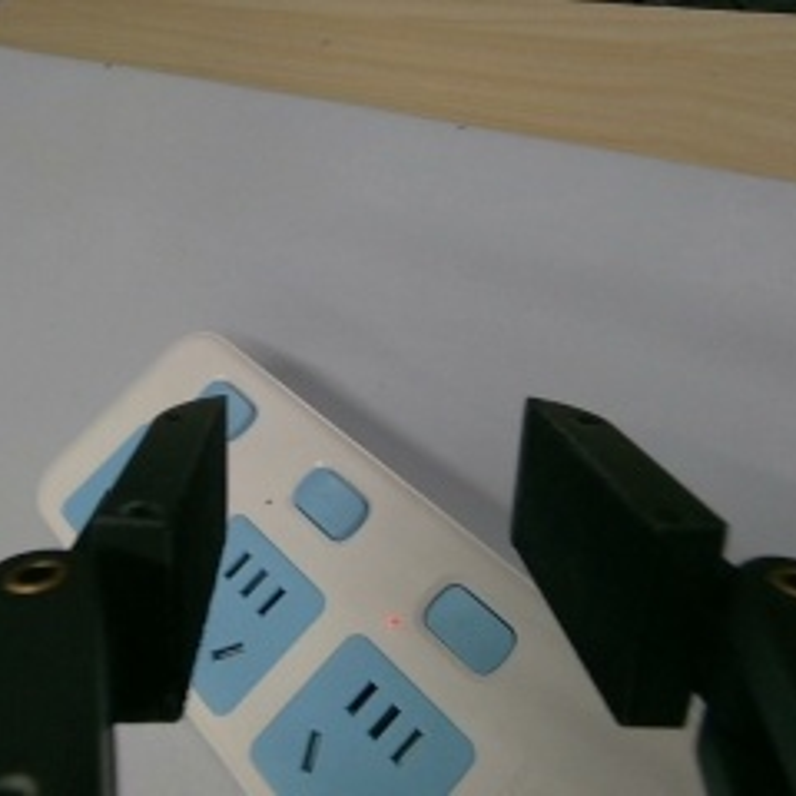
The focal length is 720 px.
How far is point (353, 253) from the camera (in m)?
0.244
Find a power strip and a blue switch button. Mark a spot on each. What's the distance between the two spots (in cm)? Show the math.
Power strip: at (393, 681), depth ≈ 14.4 cm
Blue switch button: at (465, 621), depth ≈ 14.5 cm
Gap across the image ≈ 1.9 cm
Depth gap = 14.5 − 14.4 = 0.1 cm
Total distance = √(gap across the image² + depth gap²) = √(1.9² + 0.1²) = 1.9 cm
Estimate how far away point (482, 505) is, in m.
0.187
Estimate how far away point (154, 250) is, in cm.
27.8
